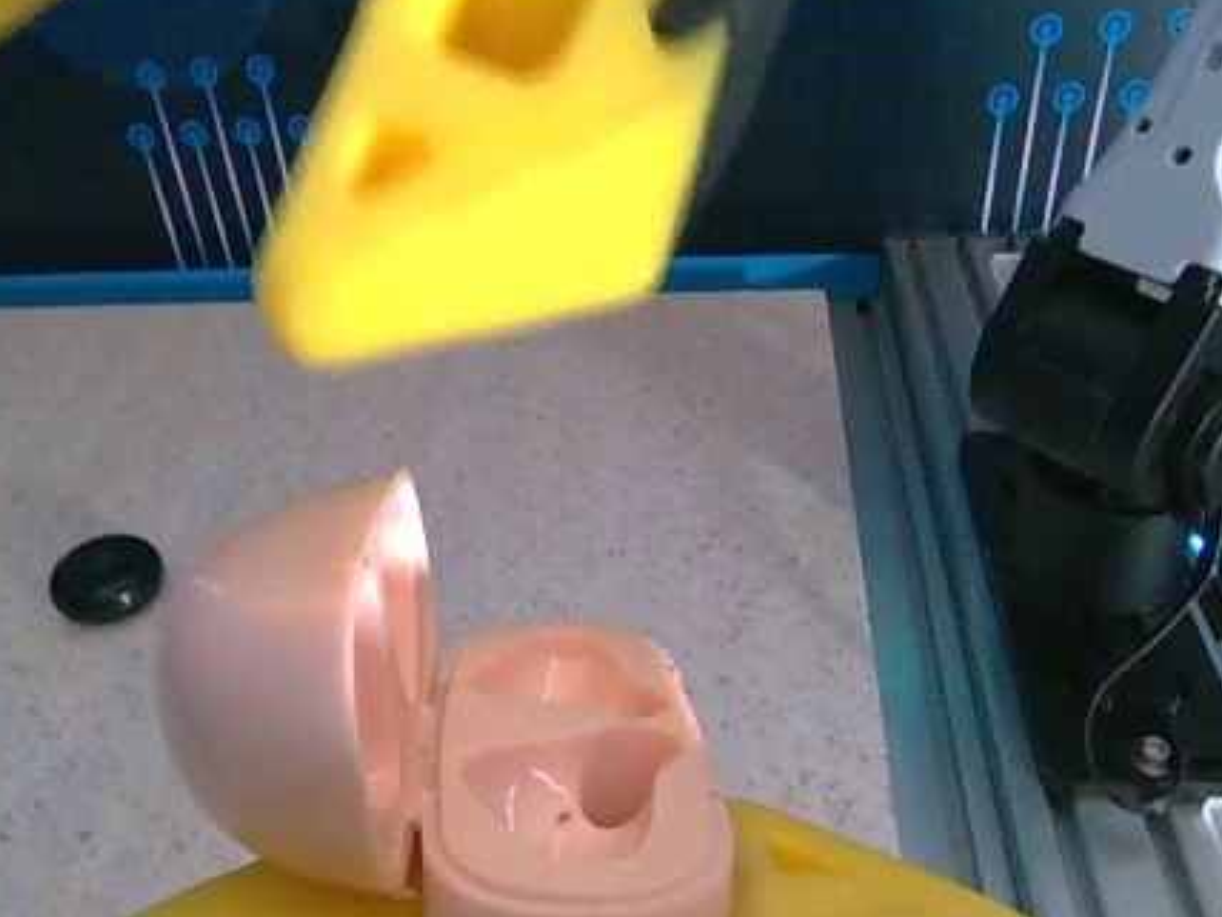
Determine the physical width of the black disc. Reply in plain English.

To grasp the black disc, the gripper must open about 49 mm.

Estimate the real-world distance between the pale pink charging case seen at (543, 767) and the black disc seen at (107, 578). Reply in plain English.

The segment joining the pale pink charging case seen at (543, 767) and the black disc seen at (107, 578) has a length of 458 mm.

